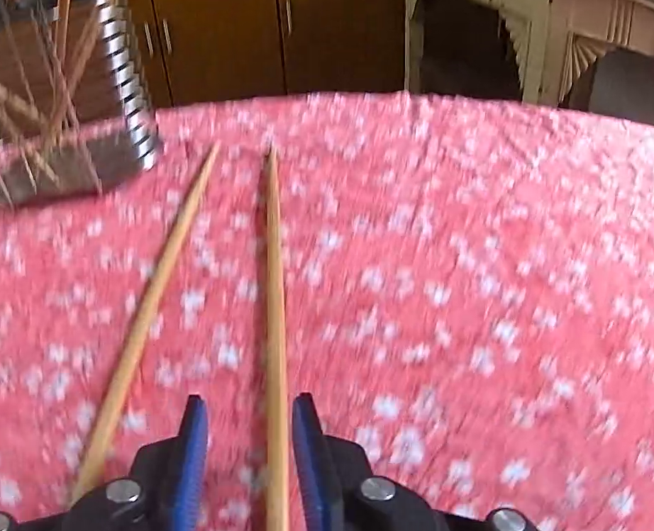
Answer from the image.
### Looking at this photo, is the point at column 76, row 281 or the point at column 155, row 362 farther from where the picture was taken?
The point at column 76, row 281.

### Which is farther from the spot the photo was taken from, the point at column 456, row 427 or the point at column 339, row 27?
The point at column 339, row 27.

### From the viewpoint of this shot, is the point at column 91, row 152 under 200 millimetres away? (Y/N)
N.

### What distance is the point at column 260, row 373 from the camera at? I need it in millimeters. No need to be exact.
Approximately 161 millimetres.

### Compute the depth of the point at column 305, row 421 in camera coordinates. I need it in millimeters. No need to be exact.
Approximately 101 millimetres.

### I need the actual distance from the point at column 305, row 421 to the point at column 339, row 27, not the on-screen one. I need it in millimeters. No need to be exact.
Approximately 1367 millimetres.

